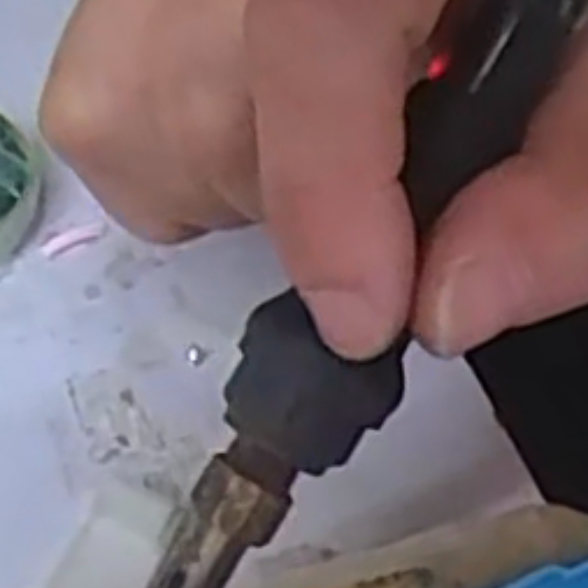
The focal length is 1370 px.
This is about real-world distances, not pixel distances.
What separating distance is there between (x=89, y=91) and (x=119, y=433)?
107 millimetres

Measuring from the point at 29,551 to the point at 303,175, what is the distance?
134 millimetres

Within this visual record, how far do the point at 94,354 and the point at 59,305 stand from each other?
1.4 centimetres

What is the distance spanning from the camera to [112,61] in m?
0.189

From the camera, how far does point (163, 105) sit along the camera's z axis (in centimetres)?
17.9

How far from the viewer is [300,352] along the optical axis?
183 mm

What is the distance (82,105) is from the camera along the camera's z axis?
0.621 feet

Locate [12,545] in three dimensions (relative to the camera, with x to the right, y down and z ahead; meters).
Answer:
(-0.055, 0.049, 0.268)

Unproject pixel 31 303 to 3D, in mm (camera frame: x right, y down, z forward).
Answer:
(-56, 2, 289)

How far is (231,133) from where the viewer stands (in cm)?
17.7

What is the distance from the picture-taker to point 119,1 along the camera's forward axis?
19.8 cm

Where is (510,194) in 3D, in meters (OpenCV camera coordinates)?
(0.028, -0.013, 0.178)

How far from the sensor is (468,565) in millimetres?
237

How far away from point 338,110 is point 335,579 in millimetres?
96

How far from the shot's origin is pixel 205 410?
0.931 feet

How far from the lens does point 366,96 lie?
0.162 meters
